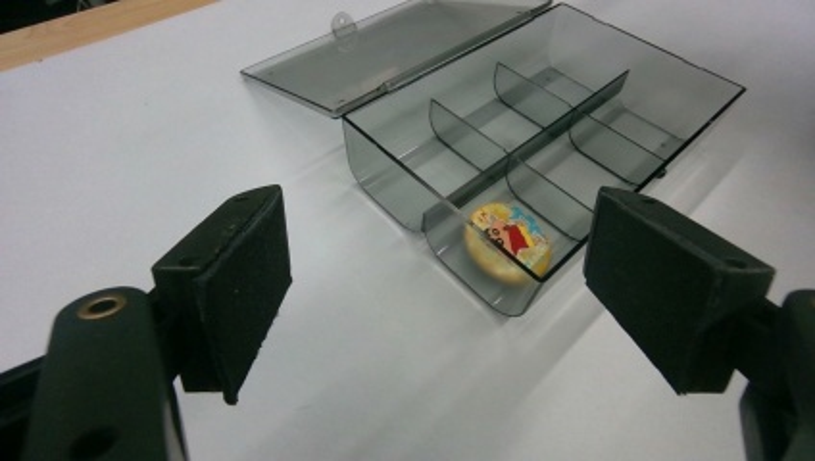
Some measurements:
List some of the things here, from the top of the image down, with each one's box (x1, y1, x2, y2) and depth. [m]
- clear plastic compartment box: [244, 0, 744, 315]; 0.237 m
- round yellow cartoon tin: [465, 202, 552, 284]; 0.206 m

